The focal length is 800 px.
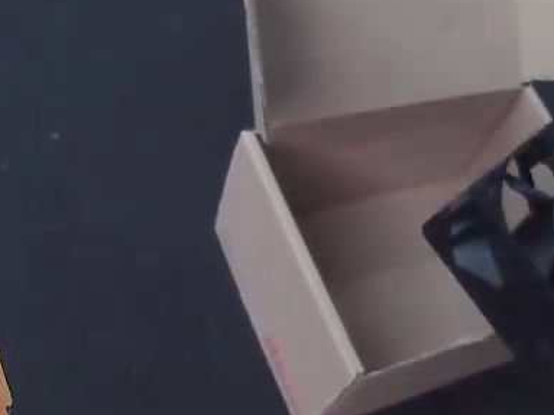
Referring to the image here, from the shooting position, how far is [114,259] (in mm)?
417

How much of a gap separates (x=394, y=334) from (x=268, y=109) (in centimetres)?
14.7

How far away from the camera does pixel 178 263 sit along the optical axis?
0.425m

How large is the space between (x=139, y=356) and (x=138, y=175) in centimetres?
10.8

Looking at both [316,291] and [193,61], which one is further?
[193,61]

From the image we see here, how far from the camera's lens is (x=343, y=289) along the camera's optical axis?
43.6 cm

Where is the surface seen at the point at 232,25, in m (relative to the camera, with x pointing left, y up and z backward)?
(0.031, 0.123, -0.528)

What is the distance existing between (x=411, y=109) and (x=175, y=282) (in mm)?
152

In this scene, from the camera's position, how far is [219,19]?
20.80 inches

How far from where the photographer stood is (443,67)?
0.398m

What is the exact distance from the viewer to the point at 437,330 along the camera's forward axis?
43.6cm

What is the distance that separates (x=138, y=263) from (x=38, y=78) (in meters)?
0.140

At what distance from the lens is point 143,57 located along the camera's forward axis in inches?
19.50

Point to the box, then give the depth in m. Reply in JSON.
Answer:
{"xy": [369, 272], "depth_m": 0.446}

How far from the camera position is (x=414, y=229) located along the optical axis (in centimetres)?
46.9

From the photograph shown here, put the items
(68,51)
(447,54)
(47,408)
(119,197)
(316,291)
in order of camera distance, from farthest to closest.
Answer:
1. (68,51)
2. (119,197)
3. (447,54)
4. (47,408)
5. (316,291)

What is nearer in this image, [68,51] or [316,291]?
[316,291]

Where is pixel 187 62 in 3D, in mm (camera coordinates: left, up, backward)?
(58, 92, -501)
